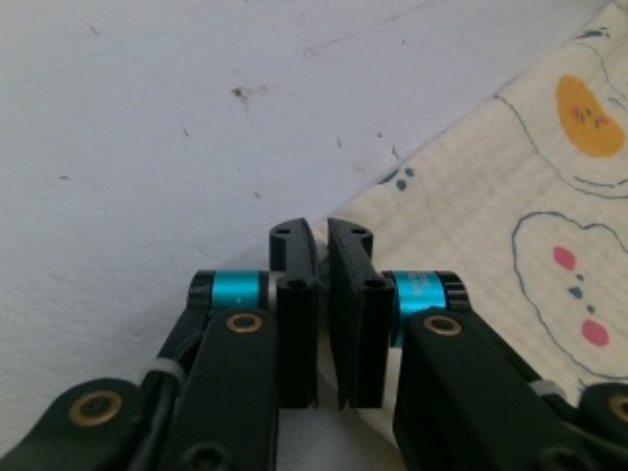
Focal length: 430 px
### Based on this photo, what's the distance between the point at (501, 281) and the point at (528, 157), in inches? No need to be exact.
3 in or so.

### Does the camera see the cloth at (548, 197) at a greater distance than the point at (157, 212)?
yep

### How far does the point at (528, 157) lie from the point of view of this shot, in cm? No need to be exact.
17 cm, roughly.

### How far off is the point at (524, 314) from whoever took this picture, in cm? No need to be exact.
It's roughly 12 cm from the lens.

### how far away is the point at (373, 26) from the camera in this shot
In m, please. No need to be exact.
The camera is 0.19 m from the point at (373, 26).

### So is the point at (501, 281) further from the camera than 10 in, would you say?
nope

